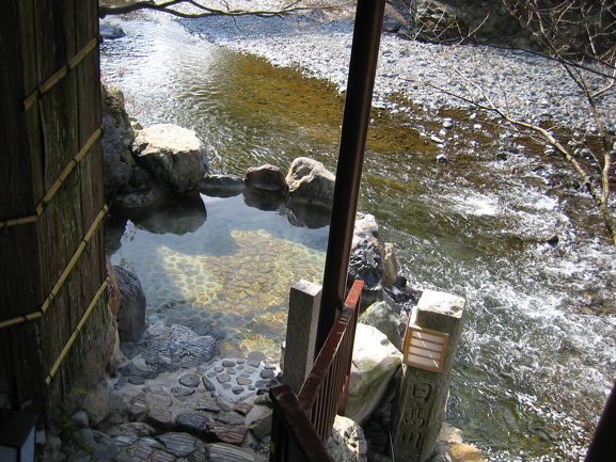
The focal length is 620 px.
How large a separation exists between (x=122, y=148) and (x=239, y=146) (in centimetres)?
302

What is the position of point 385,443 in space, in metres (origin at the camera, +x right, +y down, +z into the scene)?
(0.65, 1.77, 5.14)

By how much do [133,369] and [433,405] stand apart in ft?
8.66

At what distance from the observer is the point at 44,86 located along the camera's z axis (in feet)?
10.9

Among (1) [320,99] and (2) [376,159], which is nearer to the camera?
(2) [376,159]

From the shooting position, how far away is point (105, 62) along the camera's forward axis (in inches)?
600

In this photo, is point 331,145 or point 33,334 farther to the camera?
point 331,145

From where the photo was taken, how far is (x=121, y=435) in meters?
4.33

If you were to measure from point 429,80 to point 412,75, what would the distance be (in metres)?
0.46

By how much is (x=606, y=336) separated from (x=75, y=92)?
24.0ft

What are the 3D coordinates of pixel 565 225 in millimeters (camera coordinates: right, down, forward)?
(4464, -92, 10677)

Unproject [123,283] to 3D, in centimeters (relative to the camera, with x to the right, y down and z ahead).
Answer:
(-185, 53, 621)

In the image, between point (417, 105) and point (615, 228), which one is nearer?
point (615, 228)

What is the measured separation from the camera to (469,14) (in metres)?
18.7

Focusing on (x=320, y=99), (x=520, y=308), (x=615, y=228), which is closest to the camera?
(x=615, y=228)

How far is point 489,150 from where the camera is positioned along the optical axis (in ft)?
42.8

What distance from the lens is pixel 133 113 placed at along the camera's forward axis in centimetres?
1287

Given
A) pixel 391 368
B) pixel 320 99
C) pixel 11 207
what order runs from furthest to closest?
pixel 320 99, pixel 391 368, pixel 11 207

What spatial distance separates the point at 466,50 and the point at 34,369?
16774 mm

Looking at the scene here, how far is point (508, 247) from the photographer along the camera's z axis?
10012 mm

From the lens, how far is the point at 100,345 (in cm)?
492

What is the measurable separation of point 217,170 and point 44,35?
26.0ft

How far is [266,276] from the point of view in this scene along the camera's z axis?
8.15 m
